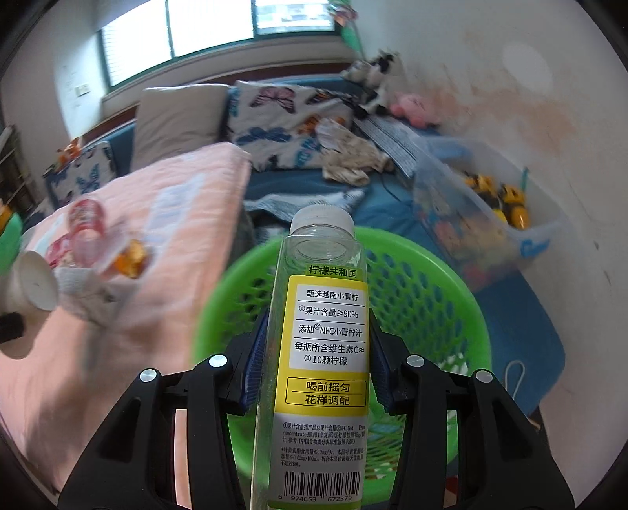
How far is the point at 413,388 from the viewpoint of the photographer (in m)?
0.07

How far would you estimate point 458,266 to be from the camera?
0.56 meters

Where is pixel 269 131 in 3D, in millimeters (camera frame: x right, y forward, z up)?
(-207, 980, 545)

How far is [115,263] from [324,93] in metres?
1.12

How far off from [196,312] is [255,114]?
1025 mm

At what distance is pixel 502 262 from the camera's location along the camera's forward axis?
44.4 cm

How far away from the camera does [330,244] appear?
12.2 cm

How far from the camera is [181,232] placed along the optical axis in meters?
0.29

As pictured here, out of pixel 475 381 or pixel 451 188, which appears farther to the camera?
pixel 451 188

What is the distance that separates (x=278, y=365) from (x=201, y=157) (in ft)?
1.65

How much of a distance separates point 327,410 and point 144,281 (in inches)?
10.55

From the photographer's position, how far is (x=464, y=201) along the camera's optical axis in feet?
1.55

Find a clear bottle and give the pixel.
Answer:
[326, 334]

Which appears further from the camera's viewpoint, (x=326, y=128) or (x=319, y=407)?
(x=326, y=128)

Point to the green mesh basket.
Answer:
(432, 283)

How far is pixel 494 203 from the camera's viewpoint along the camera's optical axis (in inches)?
17.55

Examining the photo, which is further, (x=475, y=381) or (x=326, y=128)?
(x=326, y=128)

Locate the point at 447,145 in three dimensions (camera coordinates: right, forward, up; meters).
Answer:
(0.418, 0.632, 0.342)

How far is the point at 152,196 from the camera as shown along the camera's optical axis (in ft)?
1.21
